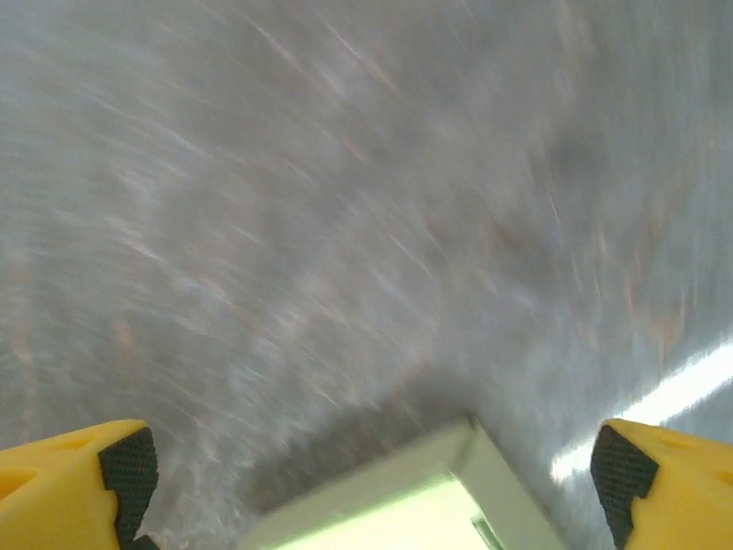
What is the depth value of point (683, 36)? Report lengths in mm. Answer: 141 mm
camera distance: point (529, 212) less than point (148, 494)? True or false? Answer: False
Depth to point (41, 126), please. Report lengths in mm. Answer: 262 mm
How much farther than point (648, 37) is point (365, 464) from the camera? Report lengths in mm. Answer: 83 mm
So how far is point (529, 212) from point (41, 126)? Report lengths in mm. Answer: 278 mm
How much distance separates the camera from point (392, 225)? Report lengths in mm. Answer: 193 mm
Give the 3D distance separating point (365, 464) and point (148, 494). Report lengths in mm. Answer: 153 mm
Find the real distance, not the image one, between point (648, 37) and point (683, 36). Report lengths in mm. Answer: 9 mm
